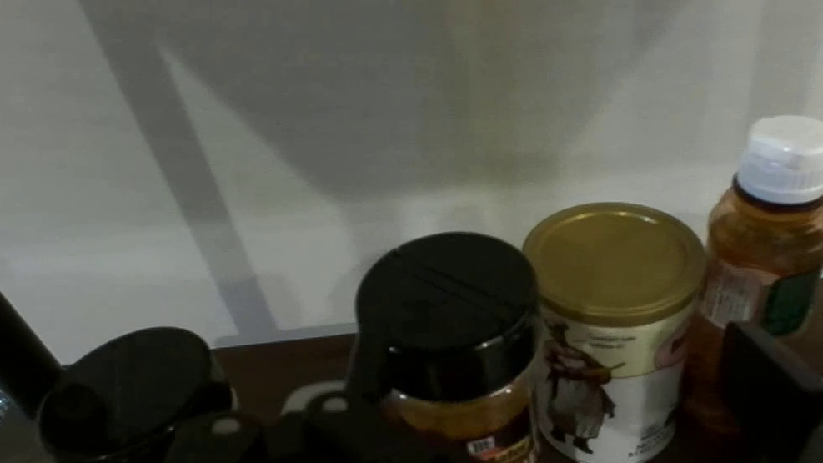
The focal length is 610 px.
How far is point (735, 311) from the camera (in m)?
0.244
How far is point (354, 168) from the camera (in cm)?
42.6
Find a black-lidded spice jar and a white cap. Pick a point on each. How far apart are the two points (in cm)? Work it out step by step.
Black-lidded spice jar: at (446, 319), depth: about 17.3 cm
White cap: at (790, 162), depth: about 20.7 cm
Gap in the image plane: about 12.7 cm
Depth gap = 20.7 - 17.3 = 3.4 cm
Distance = sqrt(gap in the image plane^2 + depth gap^2) = sqrt(12.7^2 + 3.4^2) = 13.1 cm
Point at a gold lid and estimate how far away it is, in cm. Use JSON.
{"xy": [613, 319], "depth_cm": 21.8}
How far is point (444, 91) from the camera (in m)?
0.392
